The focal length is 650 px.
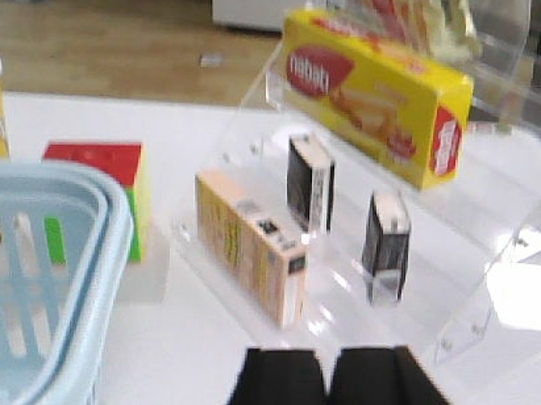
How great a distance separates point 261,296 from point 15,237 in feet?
0.696

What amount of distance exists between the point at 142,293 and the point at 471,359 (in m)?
0.298

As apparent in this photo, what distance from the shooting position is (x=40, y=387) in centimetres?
27.7

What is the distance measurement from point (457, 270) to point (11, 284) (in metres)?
0.407

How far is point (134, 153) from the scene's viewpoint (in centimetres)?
63.4

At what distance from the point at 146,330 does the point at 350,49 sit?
28.9 centimetres

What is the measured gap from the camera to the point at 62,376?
0.282 m

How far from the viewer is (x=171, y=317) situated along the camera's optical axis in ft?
1.888

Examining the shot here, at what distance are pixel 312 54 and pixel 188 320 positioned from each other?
253mm

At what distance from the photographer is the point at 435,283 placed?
24.13 inches

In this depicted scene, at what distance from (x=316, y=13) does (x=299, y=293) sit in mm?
244

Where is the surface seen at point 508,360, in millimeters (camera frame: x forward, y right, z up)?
(545, 205, -137)

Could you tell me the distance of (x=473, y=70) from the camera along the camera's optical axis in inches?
19.17

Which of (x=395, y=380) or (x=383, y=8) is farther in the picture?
(x=383, y=8)

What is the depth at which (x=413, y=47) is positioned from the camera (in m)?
0.510

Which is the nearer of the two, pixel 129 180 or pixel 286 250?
pixel 286 250

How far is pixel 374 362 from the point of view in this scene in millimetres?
107

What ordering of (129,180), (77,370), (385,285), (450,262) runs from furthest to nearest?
(450,262)
(129,180)
(385,285)
(77,370)

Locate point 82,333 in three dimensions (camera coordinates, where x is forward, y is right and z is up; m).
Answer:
(0.304, -0.086, -0.060)

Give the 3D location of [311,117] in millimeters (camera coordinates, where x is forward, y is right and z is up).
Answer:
(581, 37, 76)

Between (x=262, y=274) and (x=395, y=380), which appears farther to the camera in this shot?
(x=262, y=274)

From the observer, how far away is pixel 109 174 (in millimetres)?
599

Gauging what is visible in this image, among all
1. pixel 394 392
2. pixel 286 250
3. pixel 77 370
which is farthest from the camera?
pixel 286 250
